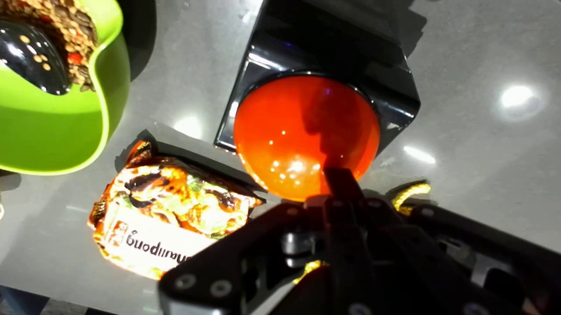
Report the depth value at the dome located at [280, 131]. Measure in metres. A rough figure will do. approx. 0.17 m
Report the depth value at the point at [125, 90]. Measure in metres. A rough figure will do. approx. 0.22 m
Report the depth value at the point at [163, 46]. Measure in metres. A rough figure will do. approx. 0.26 m
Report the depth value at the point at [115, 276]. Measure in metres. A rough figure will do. approx. 0.62 m
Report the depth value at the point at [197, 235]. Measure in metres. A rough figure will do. approx. 0.34 m
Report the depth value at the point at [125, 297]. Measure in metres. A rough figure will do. approx. 0.69 m
